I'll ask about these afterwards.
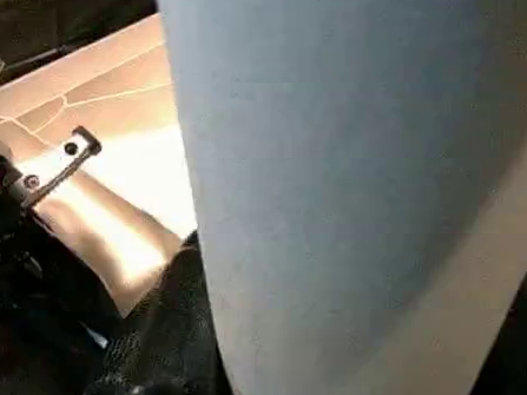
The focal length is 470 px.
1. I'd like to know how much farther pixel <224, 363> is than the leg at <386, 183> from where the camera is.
0.028m.
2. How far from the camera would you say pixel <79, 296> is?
0.236m.
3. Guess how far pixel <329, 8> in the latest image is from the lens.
0.039m.
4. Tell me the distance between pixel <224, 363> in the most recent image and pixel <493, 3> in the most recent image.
0.062m.
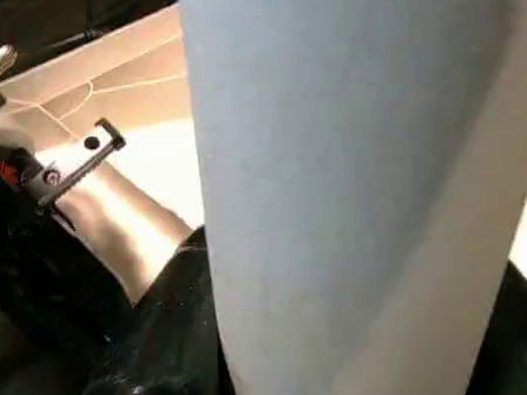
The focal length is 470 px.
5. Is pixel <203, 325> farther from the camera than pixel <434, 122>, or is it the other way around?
Pixel <203, 325>.
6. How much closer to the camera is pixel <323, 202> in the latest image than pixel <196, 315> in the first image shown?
0.026m.
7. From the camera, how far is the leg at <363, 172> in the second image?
0.047m.
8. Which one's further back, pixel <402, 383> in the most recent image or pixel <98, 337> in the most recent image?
Pixel <98, 337> in the most recent image.
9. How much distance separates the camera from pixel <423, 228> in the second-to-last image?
0.049m.
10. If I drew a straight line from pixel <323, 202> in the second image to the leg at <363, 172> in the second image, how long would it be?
0.005m.
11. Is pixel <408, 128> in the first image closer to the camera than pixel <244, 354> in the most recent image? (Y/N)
Y.
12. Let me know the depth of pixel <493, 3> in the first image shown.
0.037m.
